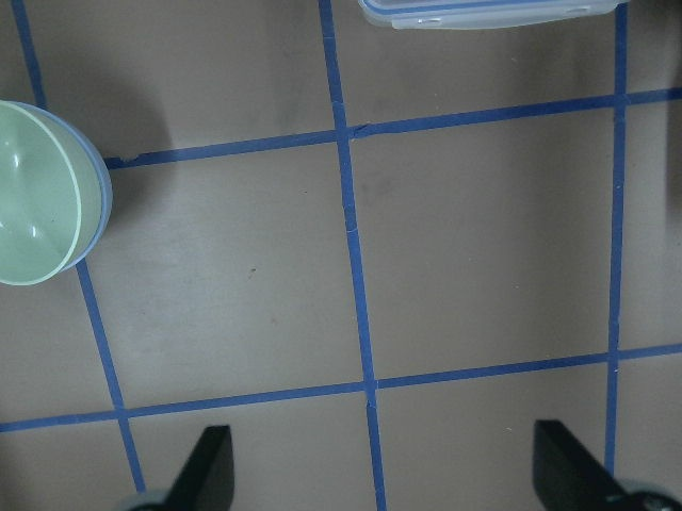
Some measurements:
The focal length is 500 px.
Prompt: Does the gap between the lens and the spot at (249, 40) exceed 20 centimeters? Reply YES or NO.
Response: YES

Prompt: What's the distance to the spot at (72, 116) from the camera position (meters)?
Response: 0.414 meters

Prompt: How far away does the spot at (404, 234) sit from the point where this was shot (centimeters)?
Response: 44.3 centimeters

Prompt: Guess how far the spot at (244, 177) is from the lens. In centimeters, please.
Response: 42.8 centimeters

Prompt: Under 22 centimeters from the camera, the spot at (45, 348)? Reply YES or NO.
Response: NO

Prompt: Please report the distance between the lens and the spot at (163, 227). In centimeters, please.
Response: 43.8 centimeters

